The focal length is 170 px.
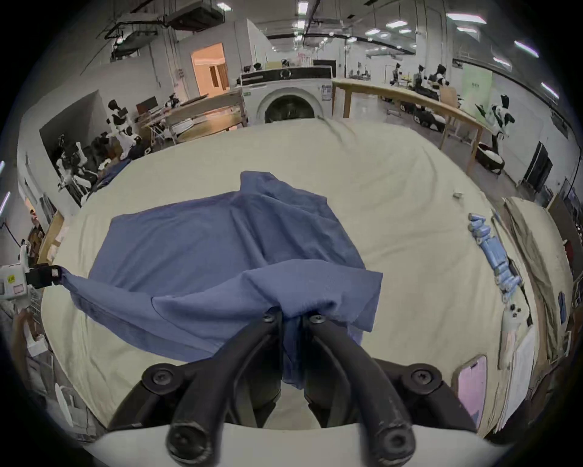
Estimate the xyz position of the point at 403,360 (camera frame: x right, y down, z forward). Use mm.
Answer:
(138, 155, 144)

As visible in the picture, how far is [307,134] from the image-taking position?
0.537 meters

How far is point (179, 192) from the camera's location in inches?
15.21

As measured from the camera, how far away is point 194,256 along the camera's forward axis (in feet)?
0.826

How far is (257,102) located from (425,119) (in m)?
3.552

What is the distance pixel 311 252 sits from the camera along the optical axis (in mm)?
228

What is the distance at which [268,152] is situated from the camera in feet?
1.525

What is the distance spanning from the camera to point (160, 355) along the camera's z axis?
0.132 m

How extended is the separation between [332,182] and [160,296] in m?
0.384

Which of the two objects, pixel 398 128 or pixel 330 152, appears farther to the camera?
pixel 398 128

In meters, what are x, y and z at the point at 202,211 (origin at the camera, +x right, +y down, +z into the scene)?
(-0.176, -0.044, 0.313)

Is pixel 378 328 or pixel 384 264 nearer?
pixel 378 328

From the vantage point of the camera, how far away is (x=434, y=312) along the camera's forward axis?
172 mm

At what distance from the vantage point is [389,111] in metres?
2.909

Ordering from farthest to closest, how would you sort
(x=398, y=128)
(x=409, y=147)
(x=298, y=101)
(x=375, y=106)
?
(x=375, y=106) → (x=298, y=101) → (x=398, y=128) → (x=409, y=147)

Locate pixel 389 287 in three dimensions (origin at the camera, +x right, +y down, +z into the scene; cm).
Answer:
(13.5, 7.4, 20.6)

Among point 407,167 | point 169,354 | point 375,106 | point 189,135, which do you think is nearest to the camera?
point 169,354

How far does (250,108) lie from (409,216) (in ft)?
3.831

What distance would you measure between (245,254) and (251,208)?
0.235 feet

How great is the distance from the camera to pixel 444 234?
24.6 centimetres

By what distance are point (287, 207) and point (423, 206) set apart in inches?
11.37

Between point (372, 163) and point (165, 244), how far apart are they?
19.77 inches

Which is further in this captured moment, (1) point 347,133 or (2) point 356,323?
(1) point 347,133
